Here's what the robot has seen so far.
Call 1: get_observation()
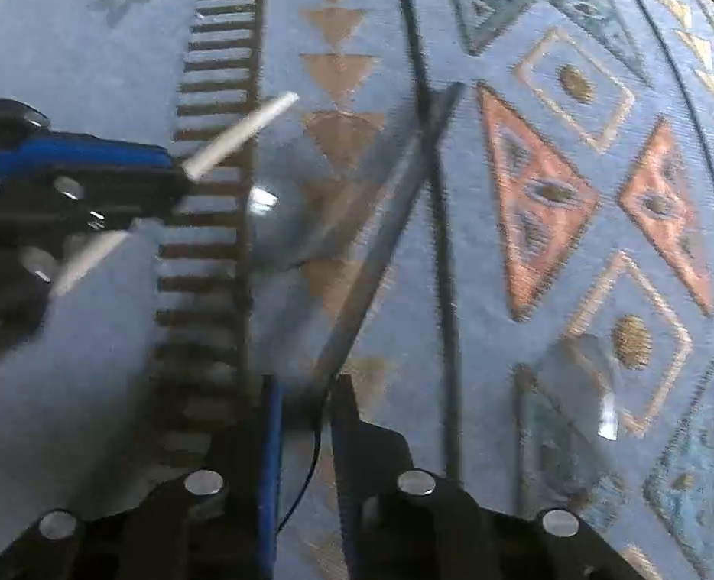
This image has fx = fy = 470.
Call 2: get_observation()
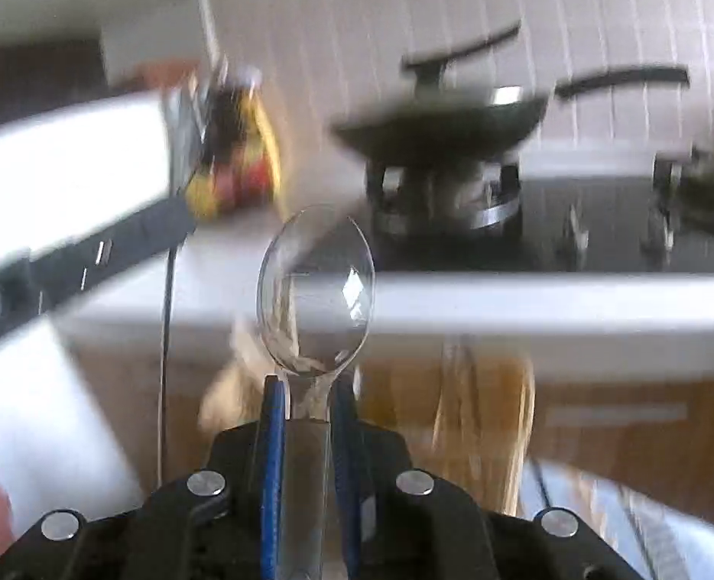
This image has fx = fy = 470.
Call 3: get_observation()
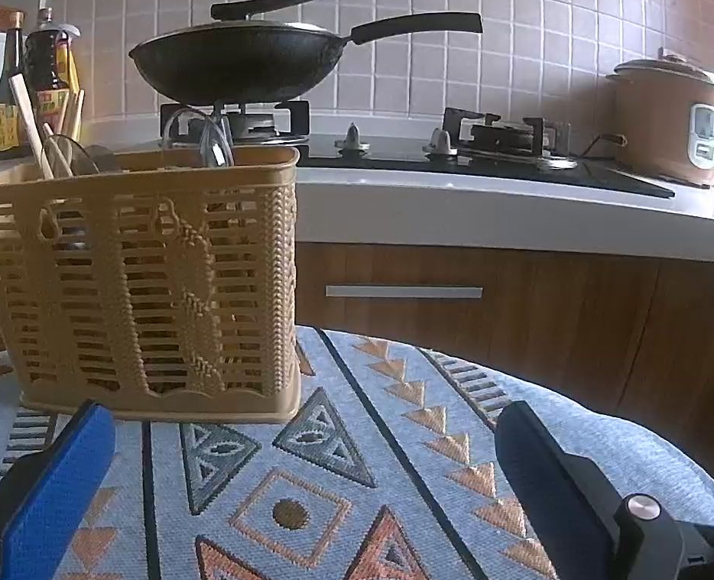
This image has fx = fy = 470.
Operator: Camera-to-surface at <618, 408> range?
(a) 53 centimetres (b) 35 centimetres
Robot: a
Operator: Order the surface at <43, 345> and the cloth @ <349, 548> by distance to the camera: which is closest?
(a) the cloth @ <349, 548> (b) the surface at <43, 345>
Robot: a
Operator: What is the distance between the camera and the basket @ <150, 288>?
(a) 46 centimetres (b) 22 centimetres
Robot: b
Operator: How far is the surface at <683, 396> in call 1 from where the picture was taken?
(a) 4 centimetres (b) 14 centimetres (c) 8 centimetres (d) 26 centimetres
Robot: b
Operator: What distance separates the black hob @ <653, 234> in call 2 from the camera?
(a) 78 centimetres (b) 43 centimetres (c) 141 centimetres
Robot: b
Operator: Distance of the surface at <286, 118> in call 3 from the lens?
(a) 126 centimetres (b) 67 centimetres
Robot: b
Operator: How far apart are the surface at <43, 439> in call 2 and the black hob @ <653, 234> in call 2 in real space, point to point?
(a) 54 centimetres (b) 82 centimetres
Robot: b
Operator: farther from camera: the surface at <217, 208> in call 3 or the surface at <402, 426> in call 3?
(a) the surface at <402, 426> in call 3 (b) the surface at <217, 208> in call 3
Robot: a
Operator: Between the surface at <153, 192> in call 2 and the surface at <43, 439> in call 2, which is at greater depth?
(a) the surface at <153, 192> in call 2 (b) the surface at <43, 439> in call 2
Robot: a
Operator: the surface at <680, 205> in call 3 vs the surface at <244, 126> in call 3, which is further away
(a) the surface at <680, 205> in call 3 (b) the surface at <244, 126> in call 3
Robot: b
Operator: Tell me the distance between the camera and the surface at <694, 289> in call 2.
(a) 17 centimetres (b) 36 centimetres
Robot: b
